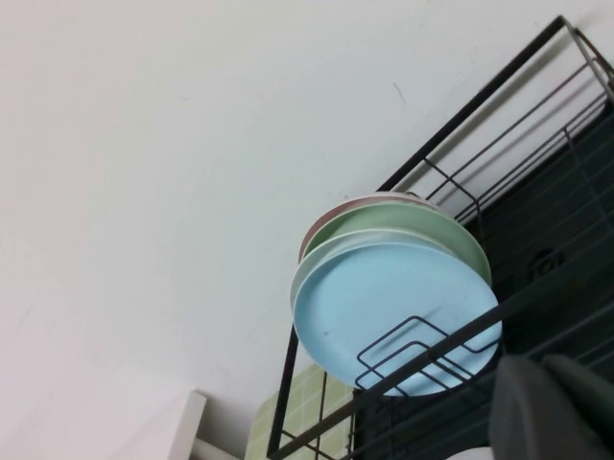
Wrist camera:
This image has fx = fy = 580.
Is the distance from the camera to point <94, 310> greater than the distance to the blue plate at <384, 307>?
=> Yes.
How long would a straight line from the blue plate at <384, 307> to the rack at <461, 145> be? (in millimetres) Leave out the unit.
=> 237
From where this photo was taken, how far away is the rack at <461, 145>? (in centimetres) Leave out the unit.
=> 67.3
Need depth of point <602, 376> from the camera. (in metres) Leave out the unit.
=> 0.436
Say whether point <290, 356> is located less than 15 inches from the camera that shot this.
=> No.
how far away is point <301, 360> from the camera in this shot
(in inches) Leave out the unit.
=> 35.5
